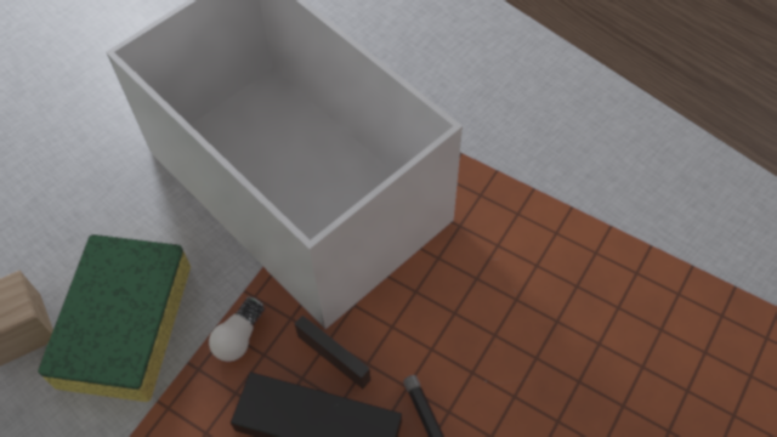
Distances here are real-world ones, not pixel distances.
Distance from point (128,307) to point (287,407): 5.3 inches
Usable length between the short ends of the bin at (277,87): 8.4 inches
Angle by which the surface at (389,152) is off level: 90 deg
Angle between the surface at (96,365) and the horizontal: 0 deg
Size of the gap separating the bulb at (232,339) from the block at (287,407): 0.7 inches
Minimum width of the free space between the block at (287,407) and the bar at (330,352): 0.6 inches
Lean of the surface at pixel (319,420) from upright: 90 deg
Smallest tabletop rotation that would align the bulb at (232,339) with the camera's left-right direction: 60 deg
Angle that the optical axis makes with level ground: 59 deg
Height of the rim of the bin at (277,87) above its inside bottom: 4.6 inches
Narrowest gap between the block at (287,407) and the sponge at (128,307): 2.6 inches
